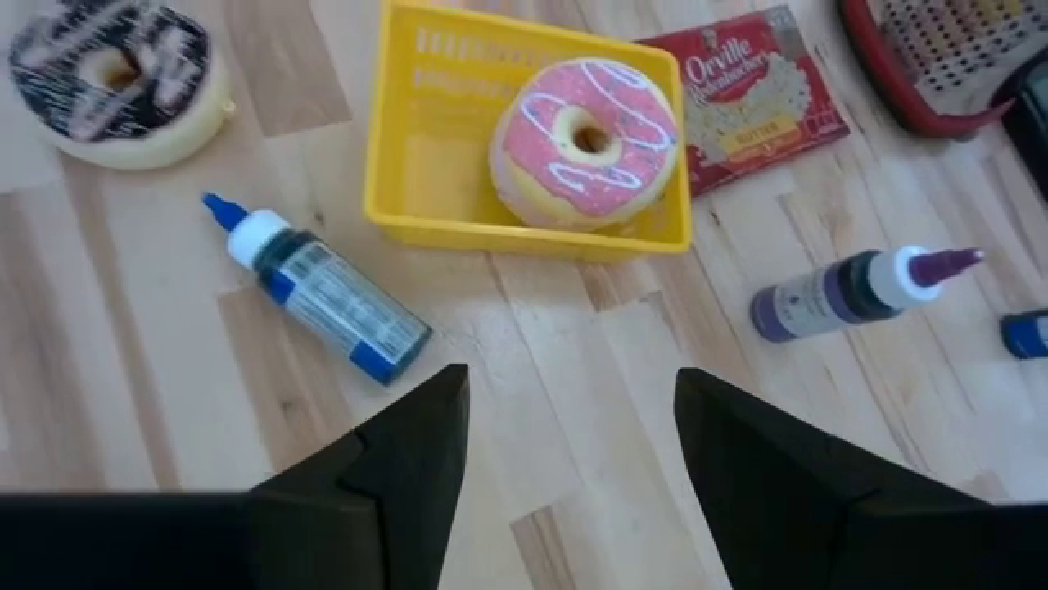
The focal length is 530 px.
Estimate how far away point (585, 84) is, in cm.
24.9
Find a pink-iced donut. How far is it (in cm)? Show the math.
Location: (583, 146)
Endpoints: (492, 145), (677, 145)
Size in pixels = 677 - 492 = 185 px
Physical size ≈ 8.7 cm
Distance = focal length × physical size / size in pixels = 530 × 8.7 / 185 = 24.9 cm
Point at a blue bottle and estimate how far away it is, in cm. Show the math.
Location: (311, 281)
Endpoints: (204, 196), (411, 362)
Size in pixels = √((411 - 204)² + (362 - 196)²) = 265 px
Physical size ≈ 12.2 cm
Distance = focal length × physical size / size in pixels = 530 × 12.2 / 265 = 24.4 cm
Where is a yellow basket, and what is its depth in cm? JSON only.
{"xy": [460, 56], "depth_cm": 27.2}
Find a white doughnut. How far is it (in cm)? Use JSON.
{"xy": [118, 66], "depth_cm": 24.1}
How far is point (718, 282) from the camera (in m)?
0.33
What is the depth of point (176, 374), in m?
0.24
